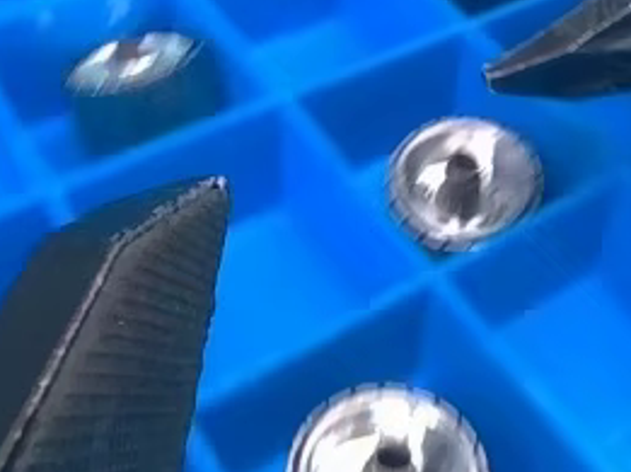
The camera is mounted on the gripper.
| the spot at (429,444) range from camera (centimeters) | 18 |
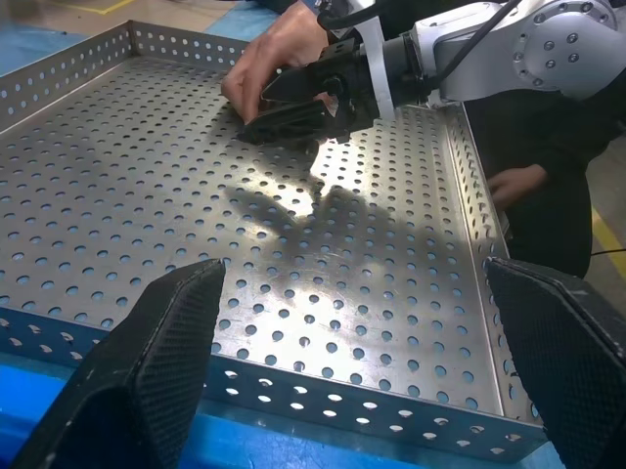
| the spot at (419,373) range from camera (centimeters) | 20 |
